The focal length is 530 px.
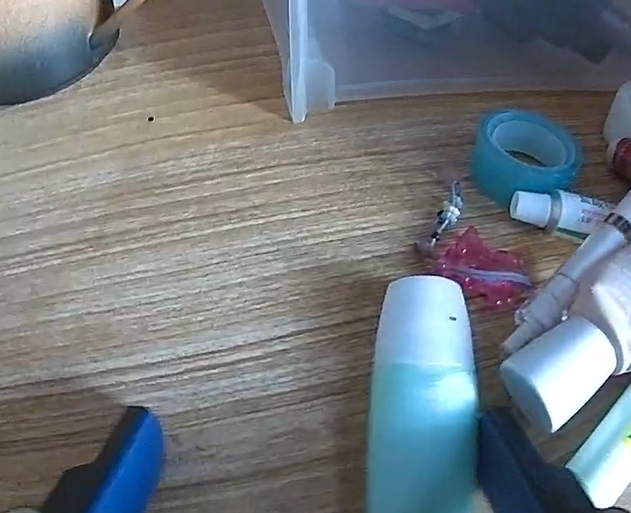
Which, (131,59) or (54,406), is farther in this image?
(131,59)

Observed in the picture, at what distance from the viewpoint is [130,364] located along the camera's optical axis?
0.135 metres

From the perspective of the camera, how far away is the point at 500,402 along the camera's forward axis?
5.00 inches

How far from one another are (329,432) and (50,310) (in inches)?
3.58

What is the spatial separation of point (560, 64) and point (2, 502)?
26.1 cm

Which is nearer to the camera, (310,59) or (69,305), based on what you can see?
(69,305)

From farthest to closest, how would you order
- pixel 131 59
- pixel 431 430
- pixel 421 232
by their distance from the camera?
pixel 131 59 → pixel 421 232 → pixel 431 430

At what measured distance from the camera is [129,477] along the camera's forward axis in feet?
0.298

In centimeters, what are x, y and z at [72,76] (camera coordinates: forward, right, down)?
(22.2, -11.5, -8.6)

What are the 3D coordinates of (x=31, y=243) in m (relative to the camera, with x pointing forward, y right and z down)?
(0.163, -0.097, -0.005)

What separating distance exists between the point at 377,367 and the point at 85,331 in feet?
0.273

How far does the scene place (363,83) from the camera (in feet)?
0.658

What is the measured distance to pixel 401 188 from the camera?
178mm

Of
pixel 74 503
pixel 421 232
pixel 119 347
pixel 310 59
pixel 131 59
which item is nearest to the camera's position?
pixel 74 503

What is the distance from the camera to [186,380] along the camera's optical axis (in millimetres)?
132

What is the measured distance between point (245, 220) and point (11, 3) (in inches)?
5.59

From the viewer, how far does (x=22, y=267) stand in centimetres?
15.6

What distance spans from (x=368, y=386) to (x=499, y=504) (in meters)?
0.048

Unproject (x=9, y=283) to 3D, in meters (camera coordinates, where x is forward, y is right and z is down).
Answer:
(0.152, -0.100, 0.008)

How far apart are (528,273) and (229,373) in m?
0.094

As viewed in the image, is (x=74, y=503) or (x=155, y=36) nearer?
(x=74, y=503)

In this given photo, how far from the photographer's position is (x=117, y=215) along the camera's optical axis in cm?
17.0

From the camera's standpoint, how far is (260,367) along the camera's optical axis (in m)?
0.134
